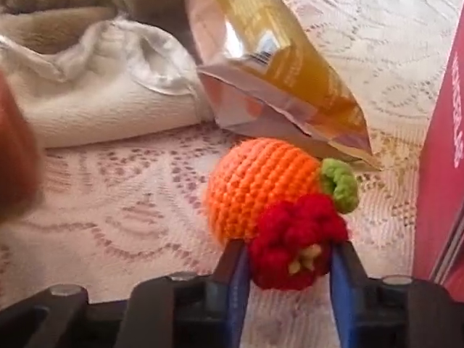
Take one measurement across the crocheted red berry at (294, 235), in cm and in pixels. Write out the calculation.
Real size ≈ 2.2 cm
Opposite edges: (285, 201), (309, 287)
Apparent size = √((309 − 285)² + (287 − 201)²) = 89 px
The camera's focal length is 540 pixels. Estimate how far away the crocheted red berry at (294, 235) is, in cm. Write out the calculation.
Depth = focal length × real size / apparent size = 540 × 2.2 / 89 = 13.3 cm
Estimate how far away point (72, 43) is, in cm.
24.1
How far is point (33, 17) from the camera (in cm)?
23.5
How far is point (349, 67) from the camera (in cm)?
30.3
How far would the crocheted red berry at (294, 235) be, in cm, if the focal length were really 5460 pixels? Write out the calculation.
Depth = focal length × real size / apparent size = 5460 × 2.2 / 89 = 135.0 cm
